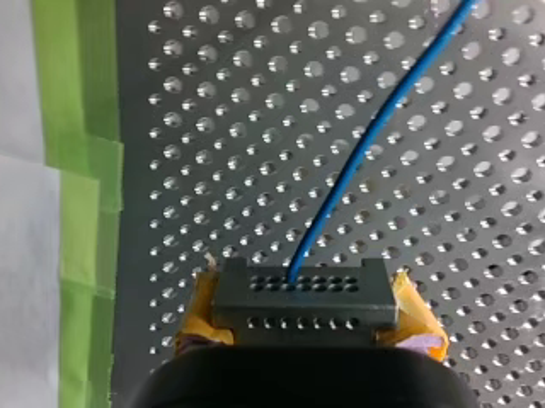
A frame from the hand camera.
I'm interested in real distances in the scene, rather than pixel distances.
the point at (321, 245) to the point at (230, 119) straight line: 9.4 centimeters
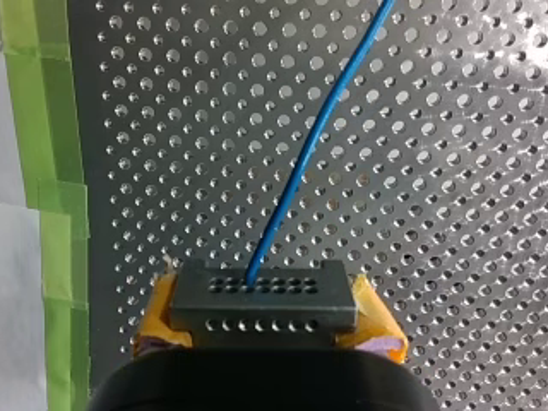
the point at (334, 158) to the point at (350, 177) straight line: 1.8 centimeters
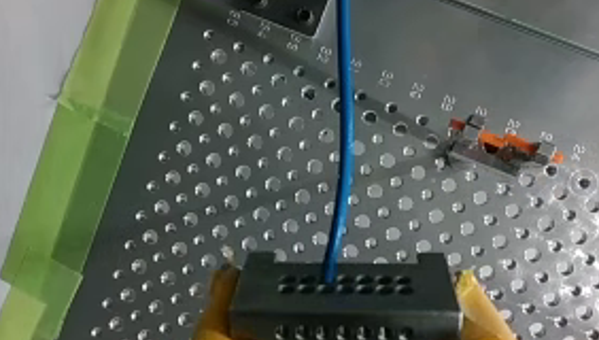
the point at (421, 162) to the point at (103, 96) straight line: 20.2 centimeters
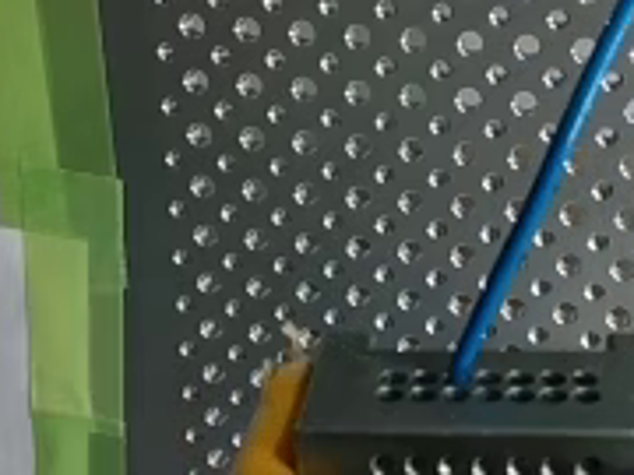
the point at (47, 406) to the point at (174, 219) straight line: 10.7 centimeters
